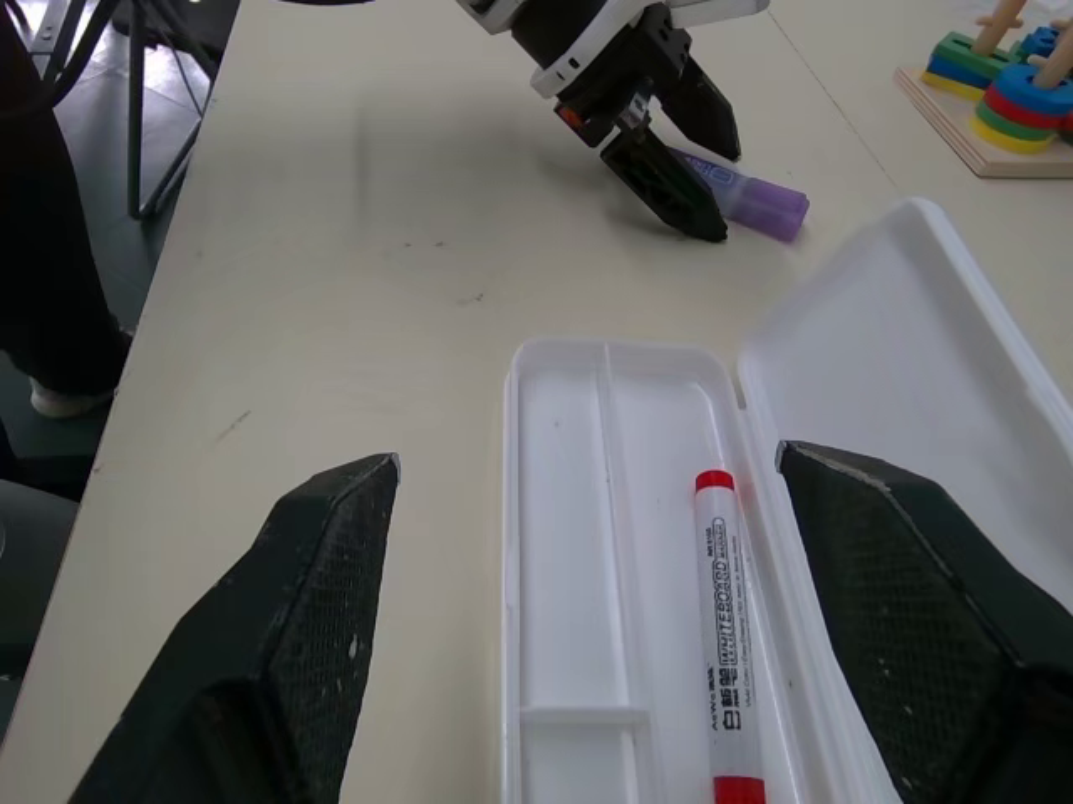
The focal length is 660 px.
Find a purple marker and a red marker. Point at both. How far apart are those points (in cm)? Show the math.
Purple marker: at (768, 208), depth ~ 33.0 cm
Red marker: at (735, 761), depth ~ 17.7 cm
Gap across the image ~ 20.6 cm
Depth gap = 33.0 - 17.7 = 15.3 cm
Distance = sqrt(gap across the image**2 + depth gap**2) = sqrt(20.6**2 + 15.3**2) = 25.7 cm
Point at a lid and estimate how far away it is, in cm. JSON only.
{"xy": [896, 359], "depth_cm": 19.5}
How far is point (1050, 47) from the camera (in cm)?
42.1
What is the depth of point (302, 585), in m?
0.065
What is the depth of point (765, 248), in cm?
33.0
